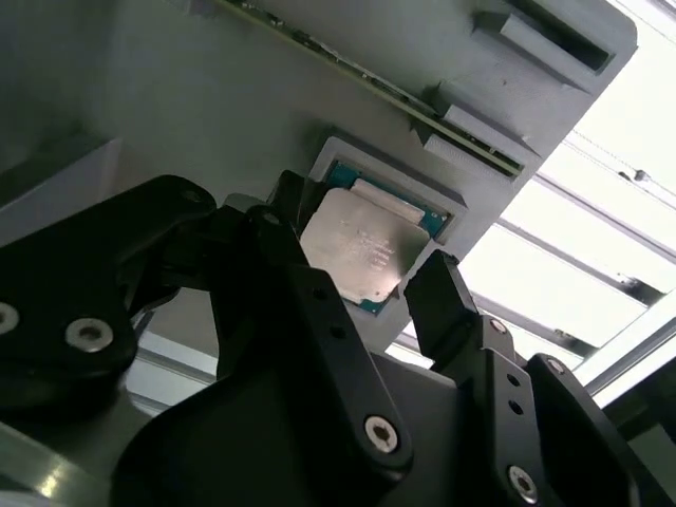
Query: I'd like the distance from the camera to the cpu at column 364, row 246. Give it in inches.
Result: 6.2 inches.
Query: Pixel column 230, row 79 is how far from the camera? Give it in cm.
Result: Roughly 14.3 centimetres.
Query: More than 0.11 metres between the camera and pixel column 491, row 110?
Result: Yes.
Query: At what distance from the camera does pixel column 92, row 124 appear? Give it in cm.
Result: It's roughly 15.2 centimetres from the lens.
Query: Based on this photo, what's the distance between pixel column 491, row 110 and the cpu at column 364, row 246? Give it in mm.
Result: It comes to 65 millimetres.
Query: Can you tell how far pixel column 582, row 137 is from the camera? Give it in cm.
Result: Pixel column 582, row 137 sits about 15.5 centimetres away.
